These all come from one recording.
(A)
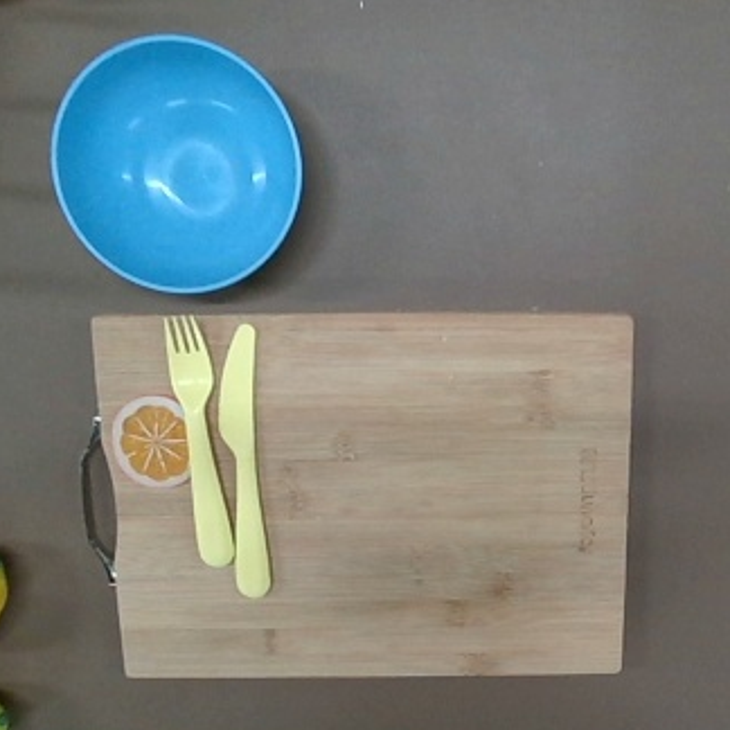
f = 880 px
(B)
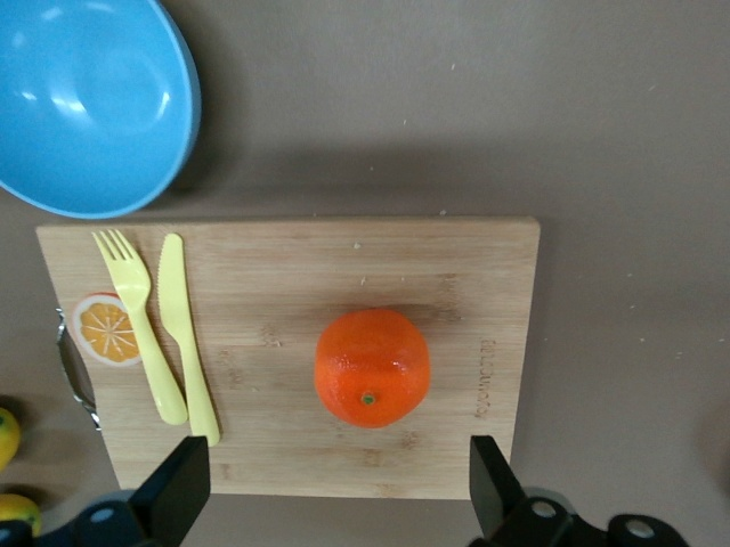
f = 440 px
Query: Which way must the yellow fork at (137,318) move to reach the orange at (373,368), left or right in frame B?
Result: right
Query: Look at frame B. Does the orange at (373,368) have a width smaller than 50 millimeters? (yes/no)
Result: no
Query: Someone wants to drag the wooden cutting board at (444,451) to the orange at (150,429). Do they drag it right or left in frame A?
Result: left
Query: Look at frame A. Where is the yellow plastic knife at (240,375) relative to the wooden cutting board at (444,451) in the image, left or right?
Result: left
